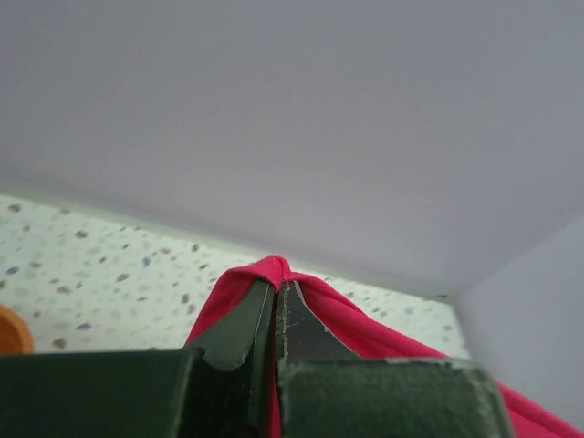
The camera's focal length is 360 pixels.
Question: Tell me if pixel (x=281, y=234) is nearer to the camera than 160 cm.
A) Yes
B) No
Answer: A) Yes

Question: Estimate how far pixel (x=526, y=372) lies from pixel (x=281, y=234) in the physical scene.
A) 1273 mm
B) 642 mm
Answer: B) 642 mm

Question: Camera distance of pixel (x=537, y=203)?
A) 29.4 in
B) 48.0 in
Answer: A) 29.4 in

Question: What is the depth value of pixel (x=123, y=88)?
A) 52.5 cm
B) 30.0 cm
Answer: A) 52.5 cm

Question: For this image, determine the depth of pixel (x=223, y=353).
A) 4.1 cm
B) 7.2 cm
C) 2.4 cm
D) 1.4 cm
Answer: B) 7.2 cm

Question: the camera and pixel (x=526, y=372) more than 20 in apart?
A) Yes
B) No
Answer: A) Yes

